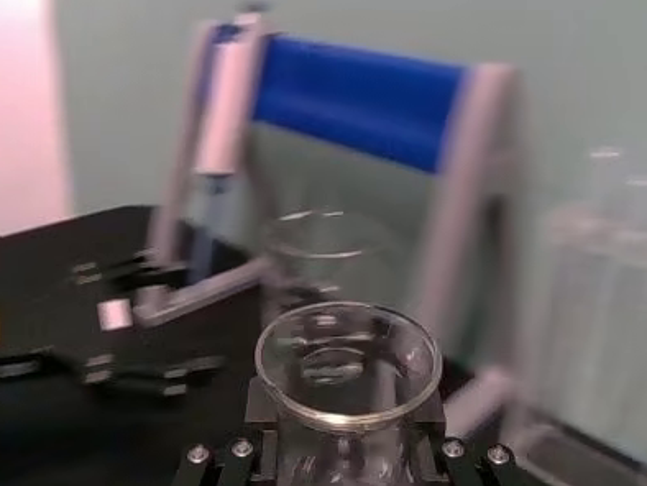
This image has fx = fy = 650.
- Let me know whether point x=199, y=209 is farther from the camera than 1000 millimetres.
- no
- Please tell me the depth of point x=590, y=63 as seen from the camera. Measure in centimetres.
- 42.1 centimetres
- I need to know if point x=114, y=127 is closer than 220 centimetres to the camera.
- yes
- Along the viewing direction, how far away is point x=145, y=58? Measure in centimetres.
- 80.4 centimetres
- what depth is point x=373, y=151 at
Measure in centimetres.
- 43.7 centimetres
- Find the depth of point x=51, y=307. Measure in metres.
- 0.371 metres
